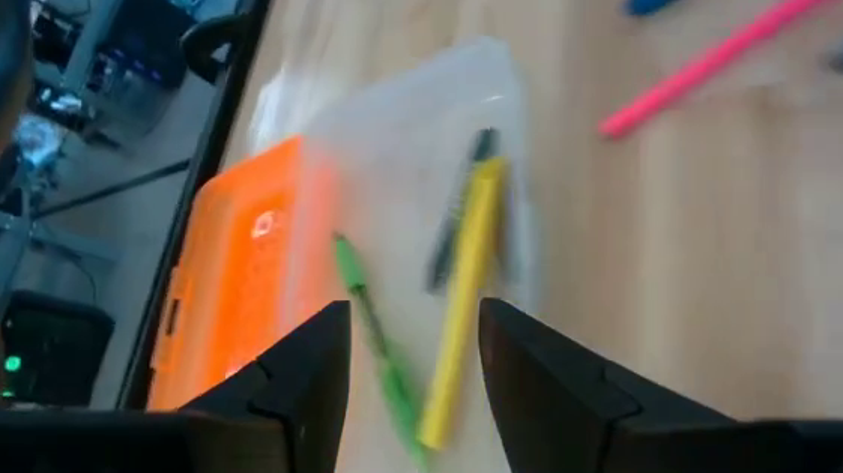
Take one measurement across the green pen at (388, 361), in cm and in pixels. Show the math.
Physical size ≈ 13.1 cm
Edges: (343, 236), (426, 466)
Size in pixels = √((426 - 343)² + (466 - 236)²) = 245 px
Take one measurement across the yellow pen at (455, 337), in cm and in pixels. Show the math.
Physical size ≈ 13.8 cm
Edges: (433, 448), (492, 158)
Size in pixels = √((492 - 433)² + (448 - 158)²) = 296 px
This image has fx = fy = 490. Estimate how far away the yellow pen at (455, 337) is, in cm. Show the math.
Depth = focal length · physical size / size in pixels = 490 · 13.8 / 296 = 22.8 cm
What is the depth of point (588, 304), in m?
0.195
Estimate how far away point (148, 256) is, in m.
2.534
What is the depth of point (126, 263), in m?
2.687
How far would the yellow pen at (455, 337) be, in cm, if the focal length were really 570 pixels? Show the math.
Depth = focal length · physical size / size in pixels = 570 · 13.8 / 296 = 26.6 cm
